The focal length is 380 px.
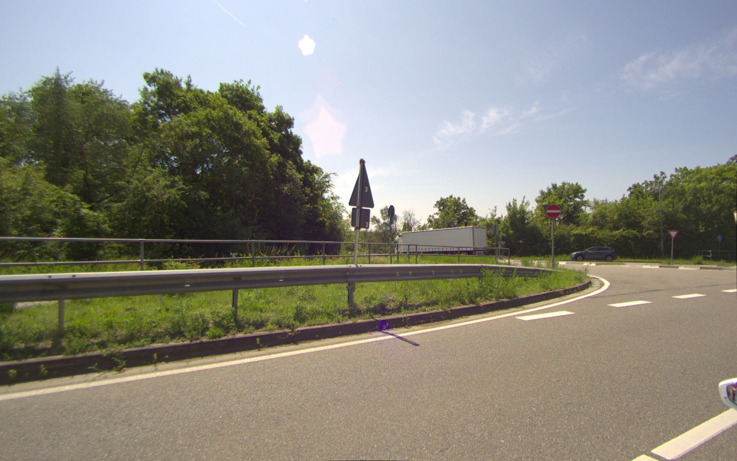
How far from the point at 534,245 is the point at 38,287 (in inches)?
1924

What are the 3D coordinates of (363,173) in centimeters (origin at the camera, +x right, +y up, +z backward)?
(-13, 101, -663)

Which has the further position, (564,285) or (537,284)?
(564,285)

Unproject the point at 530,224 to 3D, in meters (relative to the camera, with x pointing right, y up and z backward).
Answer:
(20.04, 1.08, -47.65)

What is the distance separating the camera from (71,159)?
19358 mm

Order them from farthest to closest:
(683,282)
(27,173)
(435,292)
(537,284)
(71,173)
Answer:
(71,173), (27,173), (683,282), (537,284), (435,292)

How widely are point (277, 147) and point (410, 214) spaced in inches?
1908

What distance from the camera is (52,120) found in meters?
19.1

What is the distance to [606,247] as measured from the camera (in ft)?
127

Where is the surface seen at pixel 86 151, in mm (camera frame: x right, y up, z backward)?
(-13505, 3731, -17912)

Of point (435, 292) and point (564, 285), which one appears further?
point (564, 285)

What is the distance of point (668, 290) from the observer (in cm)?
1041

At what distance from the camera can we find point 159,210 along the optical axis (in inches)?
661

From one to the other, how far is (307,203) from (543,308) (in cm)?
2261

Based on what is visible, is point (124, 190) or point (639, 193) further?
point (639, 193)

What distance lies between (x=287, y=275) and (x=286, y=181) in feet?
69.8

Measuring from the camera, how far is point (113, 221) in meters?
16.8

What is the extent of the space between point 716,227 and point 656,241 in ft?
18.5

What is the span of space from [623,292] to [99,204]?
22.4 m

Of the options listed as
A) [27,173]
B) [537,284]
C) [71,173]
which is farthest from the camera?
[71,173]

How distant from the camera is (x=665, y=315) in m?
7.18

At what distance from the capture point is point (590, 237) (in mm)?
43978

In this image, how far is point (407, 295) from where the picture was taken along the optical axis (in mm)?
7341
